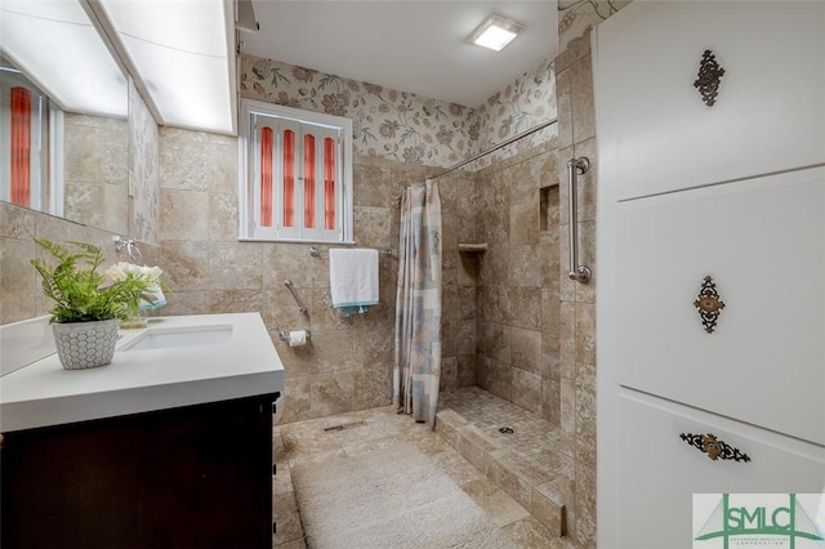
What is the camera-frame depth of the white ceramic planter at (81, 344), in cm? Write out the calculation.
Opposite edges: (53, 337), (118, 337)
True size across the line of sight: about 14.7 cm
Size in pixels = 118 - 53 = 65 px
Focal length: about 340 px
Depth = focal length * true size / size in pixels = 340 * 14.7 / 65 = 76.9 cm
